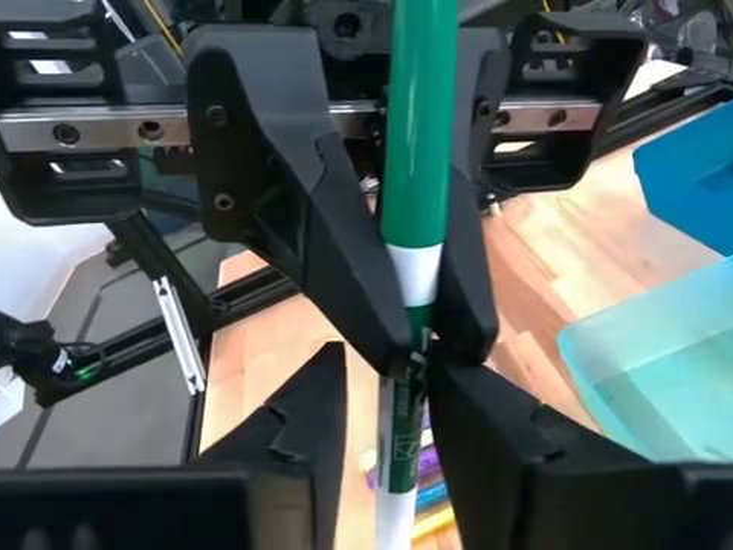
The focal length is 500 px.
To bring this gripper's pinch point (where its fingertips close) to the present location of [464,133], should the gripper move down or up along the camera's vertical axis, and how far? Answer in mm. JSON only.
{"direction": "up", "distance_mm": 52}

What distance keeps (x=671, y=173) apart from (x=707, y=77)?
22.3cm

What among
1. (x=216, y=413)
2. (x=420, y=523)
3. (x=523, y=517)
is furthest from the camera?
(x=216, y=413)

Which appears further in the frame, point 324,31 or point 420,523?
point 420,523

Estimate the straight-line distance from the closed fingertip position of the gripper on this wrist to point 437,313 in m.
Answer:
0.019

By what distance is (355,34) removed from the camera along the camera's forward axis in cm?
13.7

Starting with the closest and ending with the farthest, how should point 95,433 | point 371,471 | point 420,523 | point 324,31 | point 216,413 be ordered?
point 324,31, point 420,523, point 371,471, point 216,413, point 95,433

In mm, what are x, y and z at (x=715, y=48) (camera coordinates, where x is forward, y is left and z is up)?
(1822, -1250, 814)

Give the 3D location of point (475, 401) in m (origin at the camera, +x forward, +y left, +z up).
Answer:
(0.077, -0.017, -0.019)

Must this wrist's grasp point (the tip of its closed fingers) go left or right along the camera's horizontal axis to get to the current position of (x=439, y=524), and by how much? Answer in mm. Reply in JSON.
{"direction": "right", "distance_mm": 47}

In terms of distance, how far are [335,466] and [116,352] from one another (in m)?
0.707

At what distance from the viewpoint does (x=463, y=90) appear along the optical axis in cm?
12.0

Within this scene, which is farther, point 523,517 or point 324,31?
point 324,31

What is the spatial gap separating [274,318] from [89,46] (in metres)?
0.540

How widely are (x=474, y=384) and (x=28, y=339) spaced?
2.338 feet

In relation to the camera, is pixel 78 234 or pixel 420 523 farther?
pixel 78 234

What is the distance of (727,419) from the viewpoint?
1.141 ft

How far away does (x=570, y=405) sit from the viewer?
0.398 m

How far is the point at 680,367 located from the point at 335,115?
14.65 inches

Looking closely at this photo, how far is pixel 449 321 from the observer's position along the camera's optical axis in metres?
0.094

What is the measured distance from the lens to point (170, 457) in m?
0.517

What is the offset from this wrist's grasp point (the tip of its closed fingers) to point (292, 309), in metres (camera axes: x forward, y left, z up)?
(0.529, 0.102, -0.026)

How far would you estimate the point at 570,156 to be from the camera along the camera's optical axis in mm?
175

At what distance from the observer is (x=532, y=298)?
1.642ft

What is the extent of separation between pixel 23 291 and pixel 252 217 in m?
3.266

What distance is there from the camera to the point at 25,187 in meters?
0.133

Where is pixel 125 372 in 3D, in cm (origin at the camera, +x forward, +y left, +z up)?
(67.3, 33.6, -13.5)
